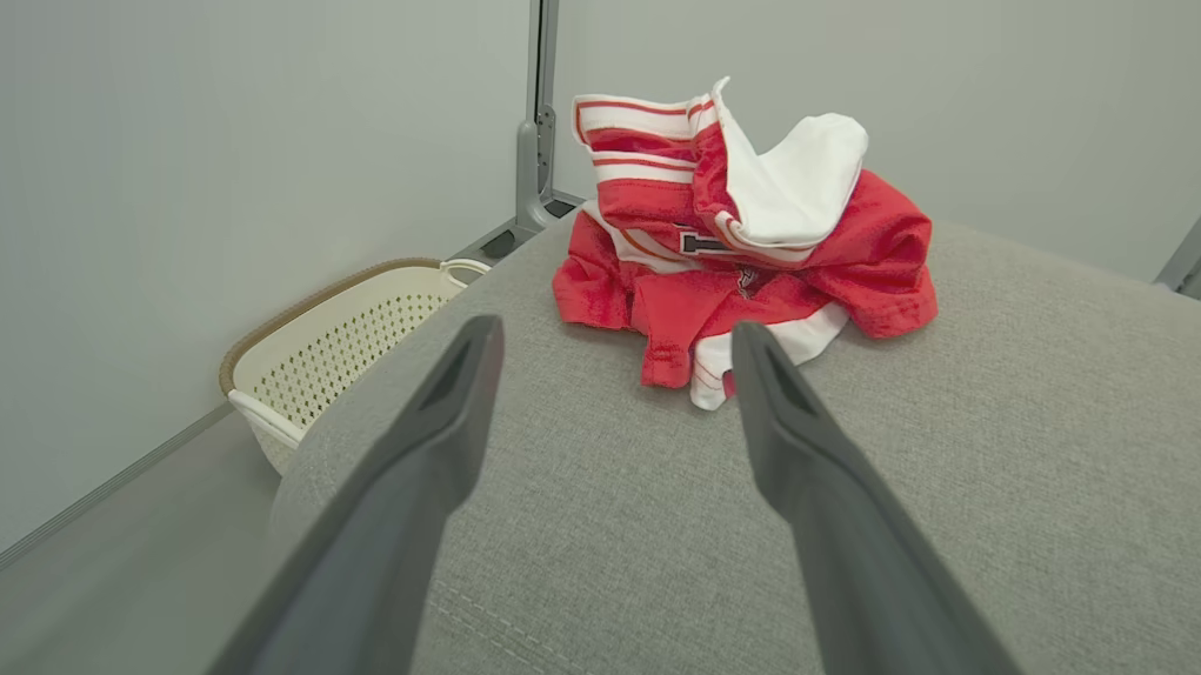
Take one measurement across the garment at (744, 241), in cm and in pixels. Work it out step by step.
Actual span ~ 20.8 cm
Opposite edges: (565, 262), (928, 220)
Span in pixels = sqrt((928 - 565)**2 + (262 - 220)**2) = 365 px
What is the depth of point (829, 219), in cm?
30.9
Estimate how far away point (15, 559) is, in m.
0.47
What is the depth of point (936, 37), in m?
0.74
